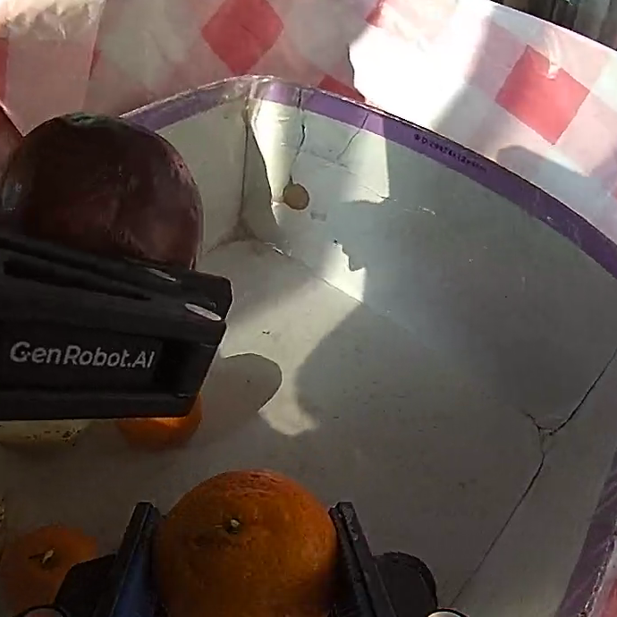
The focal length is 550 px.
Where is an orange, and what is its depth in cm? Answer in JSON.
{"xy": [242, 555], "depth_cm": 9.5}
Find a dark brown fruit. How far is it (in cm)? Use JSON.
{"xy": [94, 184], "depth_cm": 11.8}
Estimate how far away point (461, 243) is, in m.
0.26
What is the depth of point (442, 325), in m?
0.30
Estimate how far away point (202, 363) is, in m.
0.10
